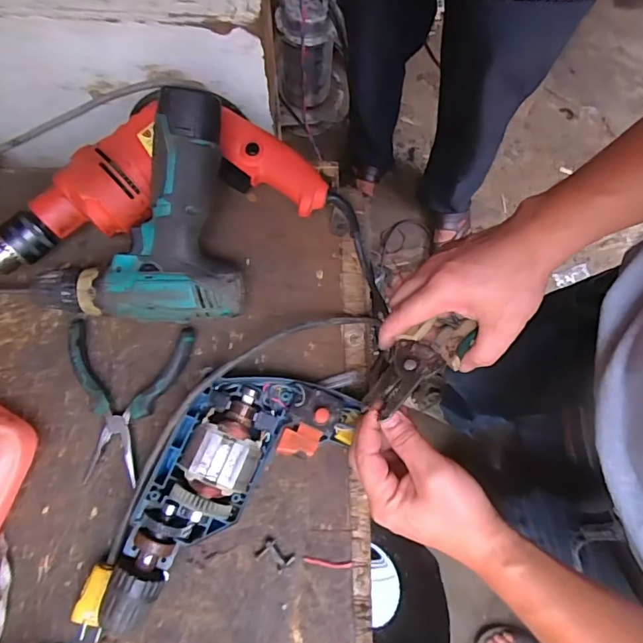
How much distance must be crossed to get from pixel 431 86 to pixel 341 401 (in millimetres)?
1276

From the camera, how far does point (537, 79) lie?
2.628 ft

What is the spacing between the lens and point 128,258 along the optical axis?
434 millimetres

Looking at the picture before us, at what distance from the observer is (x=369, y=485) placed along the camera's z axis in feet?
1.192

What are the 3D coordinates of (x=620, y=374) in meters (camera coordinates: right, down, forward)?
(0.214, 0.038, 0.352)

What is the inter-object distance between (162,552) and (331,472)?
0.154 m

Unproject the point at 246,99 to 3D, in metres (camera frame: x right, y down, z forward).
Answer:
(-0.077, -0.230, 0.509)

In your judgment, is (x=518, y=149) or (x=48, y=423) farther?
(x=518, y=149)

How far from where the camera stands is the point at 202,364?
466 mm

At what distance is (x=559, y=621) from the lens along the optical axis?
30.9 centimetres

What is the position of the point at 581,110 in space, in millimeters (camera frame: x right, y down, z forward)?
(747, -608, 1416)

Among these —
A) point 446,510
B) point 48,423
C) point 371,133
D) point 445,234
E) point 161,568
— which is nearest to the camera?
point 446,510

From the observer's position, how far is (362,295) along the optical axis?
49.2 centimetres

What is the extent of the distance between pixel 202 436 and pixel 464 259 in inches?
9.75

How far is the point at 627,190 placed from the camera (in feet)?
1.117

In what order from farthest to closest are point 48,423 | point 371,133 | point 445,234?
point 445,234
point 371,133
point 48,423

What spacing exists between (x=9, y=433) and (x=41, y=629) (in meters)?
0.164

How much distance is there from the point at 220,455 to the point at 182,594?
130 mm

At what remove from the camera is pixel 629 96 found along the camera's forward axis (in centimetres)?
139.3

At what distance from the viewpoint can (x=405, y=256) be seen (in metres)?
1.322

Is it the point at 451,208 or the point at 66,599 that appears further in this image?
the point at 451,208

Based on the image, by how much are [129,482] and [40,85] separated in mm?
405

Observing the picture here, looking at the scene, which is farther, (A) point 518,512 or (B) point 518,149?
(B) point 518,149
